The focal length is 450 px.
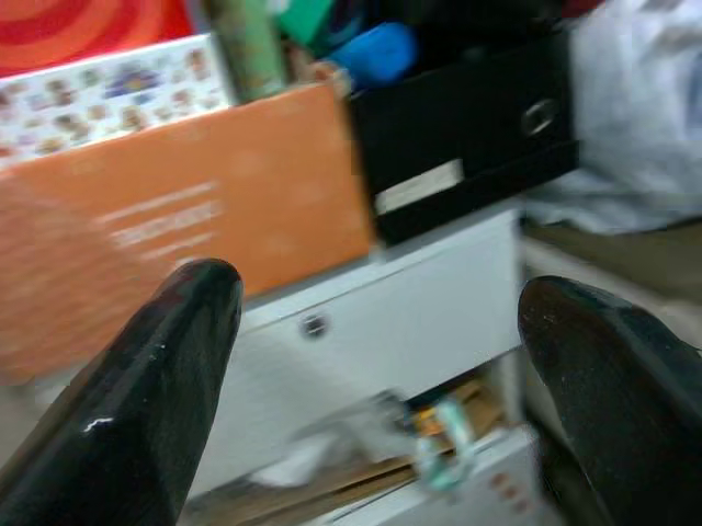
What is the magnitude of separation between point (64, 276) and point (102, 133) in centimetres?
10.0

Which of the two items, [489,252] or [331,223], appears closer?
[331,223]

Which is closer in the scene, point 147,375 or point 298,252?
point 147,375

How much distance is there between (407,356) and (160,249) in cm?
25.2

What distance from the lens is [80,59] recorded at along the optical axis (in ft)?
0.98

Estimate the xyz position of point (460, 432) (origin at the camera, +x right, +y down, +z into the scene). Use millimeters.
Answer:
(119, 192, 499)

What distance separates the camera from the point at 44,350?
0.31 metres

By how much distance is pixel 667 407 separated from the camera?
2.31 inches

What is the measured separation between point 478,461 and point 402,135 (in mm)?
408

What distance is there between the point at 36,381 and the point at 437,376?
0.35m

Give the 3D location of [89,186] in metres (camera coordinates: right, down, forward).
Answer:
(-0.170, -0.048, 0.283)

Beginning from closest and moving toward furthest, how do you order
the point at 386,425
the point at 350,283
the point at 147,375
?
1. the point at 147,375
2. the point at 350,283
3. the point at 386,425

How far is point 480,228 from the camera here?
420 mm

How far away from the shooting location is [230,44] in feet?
1.04

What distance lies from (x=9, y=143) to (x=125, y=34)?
0.345ft

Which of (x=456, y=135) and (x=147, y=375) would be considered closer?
(x=147, y=375)

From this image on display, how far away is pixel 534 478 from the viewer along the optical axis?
0.59 metres

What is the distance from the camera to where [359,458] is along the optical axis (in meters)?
0.47

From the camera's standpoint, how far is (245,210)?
0.33m

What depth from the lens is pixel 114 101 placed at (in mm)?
295

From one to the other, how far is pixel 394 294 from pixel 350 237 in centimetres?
7.8

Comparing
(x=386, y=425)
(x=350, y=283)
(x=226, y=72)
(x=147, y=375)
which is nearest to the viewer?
(x=147, y=375)

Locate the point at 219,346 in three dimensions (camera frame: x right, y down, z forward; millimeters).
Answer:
(-26, 17, 87)
